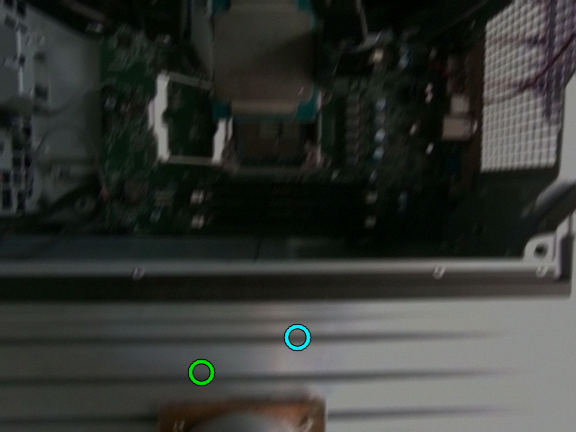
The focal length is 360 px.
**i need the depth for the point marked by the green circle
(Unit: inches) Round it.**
13 inches.

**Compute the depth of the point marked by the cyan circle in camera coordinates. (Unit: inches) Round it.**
13 inches.

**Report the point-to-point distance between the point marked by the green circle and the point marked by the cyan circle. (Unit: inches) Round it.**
4 inches.

